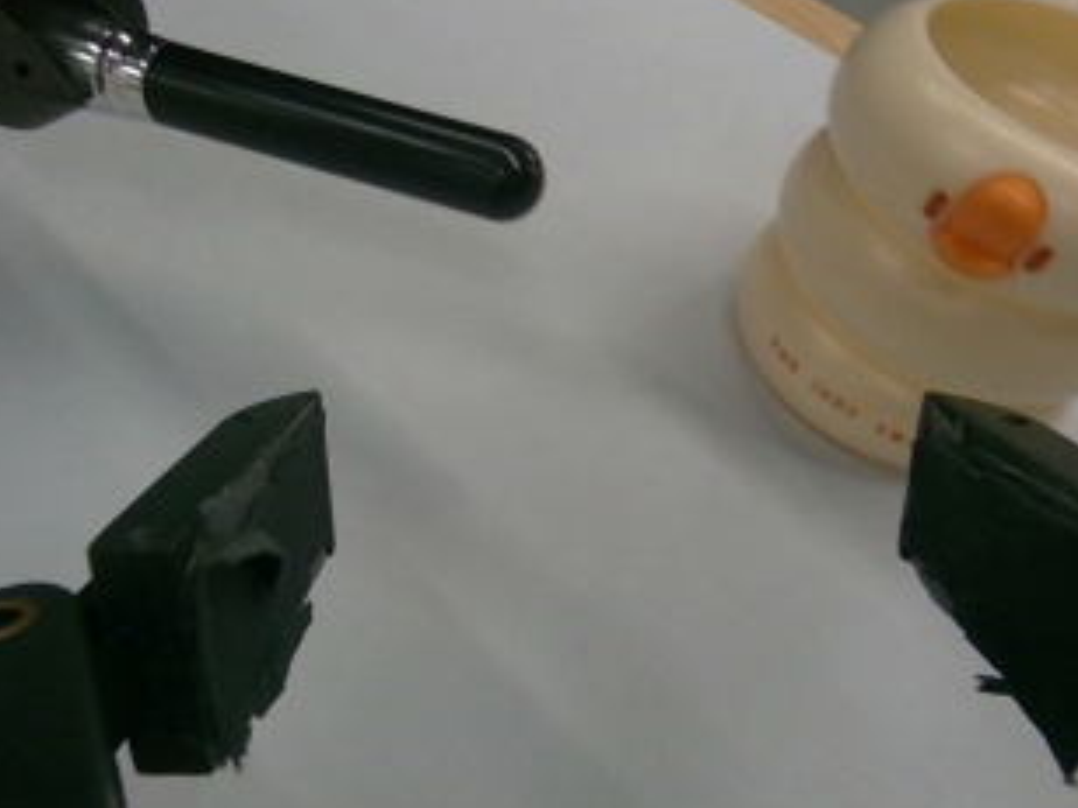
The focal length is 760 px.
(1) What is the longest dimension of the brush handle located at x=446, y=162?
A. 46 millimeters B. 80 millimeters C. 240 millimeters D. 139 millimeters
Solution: B
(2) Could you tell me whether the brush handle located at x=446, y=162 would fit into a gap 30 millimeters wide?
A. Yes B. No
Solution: A
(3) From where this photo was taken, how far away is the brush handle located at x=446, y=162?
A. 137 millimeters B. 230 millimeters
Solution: A
